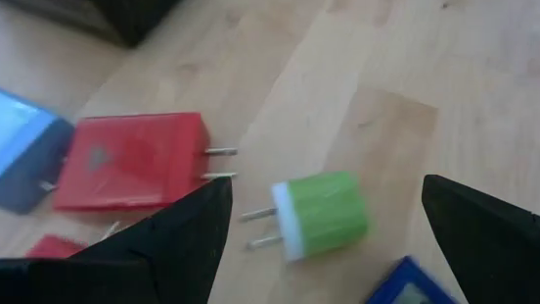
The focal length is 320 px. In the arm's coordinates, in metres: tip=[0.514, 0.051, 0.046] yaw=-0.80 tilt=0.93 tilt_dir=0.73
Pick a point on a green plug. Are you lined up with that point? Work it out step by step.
Green plug: pixel (319, 215)
Going straight down, the gripper lands at: (318, 212)
Error right in the picture: about 0.000 m
Error up in the picture: about -0.001 m
Picture right, in the arm's axes = (cos(yaw), sin(yaw)) = (cos(-0.80), sin(-0.80)) = (0.697, -0.717)
Picture up, in the arm's axes = (-sin(yaw), cos(yaw)) = (0.717, 0.697)
Move = error right * picture right + error up * picture up = 0.000 * (0.697, -0.717) + (-0.001) * (0.717, 0.697) = (-0.001, -0.001) m
New position = tip + move = (0.514, 0.051) + (-0.001, -0.001) = (0.513, 0.050) m
Distance to move = sqrt((-0.001)^2 + (-0.001)^2) = 0.001 m
Lined up (within 0.02 m)? 0.001 < 0.02, so yes
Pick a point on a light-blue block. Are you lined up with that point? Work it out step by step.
Light-blue block: pixel (13, 151)
Going straight down, the gripper lands at: (318, 212)
Error right in the picture: about -0.134 m
Error up in the picture: about 0.024 m
Picture right, in the arm's axes = (cos(yaw), sin(yaw)) = (cos(-0.80), sin(-0.80)) = (0.697, -0.717)
Picture up, in the arm's axes = (-sin(yaw), cos(yaw)) = (0.717, 0.697)
Move = error right * picture right + error up * picture up = -0.134 * (0.697, -0.717) + 0.024 * (0.717, 0.697) = (-0.076, 0.113) m
New position = tip + move = (0.514, 0.051) + (-0.076, 0.113) = (0.438, 0.164) m
Distance to move = sqrt((-0.076)^2 + 0.113^2) = 0.136 m
Lined up (within 0.02 m)? 0.136 >= 0.02, so no
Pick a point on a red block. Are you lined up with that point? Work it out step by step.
Red block: pixel (131, 161)
Going straight down, the gripper lands at: (318, 212)
Error right in the picture: about -0.081 m
Error up in the picture: about 0.020 m
Picture right, in the arm's axes = (cos(yaw), sin(yaw)) = (cos(-0.80), sin(-0.80)) = (0.697, -0.717)
Picture up, in the arm's axes = (-sin(yaw), cos(yaw)) = (0.717, 0.697)
Move = error right * picture right + error up * picture up = -0.081 * (0.697, -0.717) + 0.020 * (0.717, 0.697) = (-0.042, 0.072) m
New position = tip + move = (0.514, 0.051) + (-0.042, 0.072) = (0.472, 0.123) m
Distance to move = sqrt((-0.042)^2 + 0.072^2) = 0.083 m
Lined up (within 0.02 m)? 0.083 >= 0.02, so no
